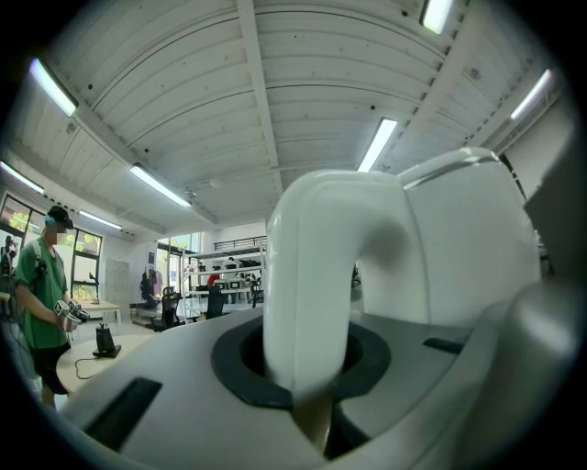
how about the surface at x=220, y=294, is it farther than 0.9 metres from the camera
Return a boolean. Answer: True
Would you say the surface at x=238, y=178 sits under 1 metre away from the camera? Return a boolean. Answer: False
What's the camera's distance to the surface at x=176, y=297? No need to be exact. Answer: 1.8 metres
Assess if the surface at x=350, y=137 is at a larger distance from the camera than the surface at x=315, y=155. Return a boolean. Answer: False
